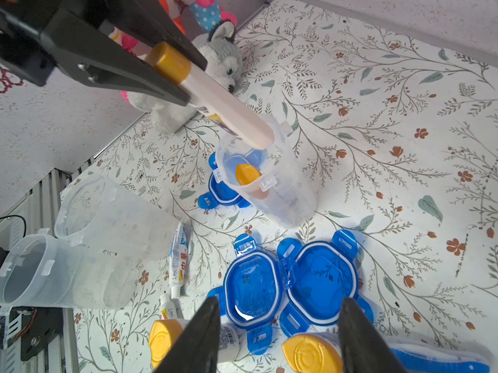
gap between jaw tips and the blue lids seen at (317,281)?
22.9 centimeters

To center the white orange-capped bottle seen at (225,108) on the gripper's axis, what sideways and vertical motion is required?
left 4.1 centimeters; up 4.2 centimeters

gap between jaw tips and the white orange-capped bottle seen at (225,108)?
13.5 centimeters

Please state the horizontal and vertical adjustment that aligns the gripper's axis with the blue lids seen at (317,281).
right 4.4 centimeters; down 16.3 centimeters

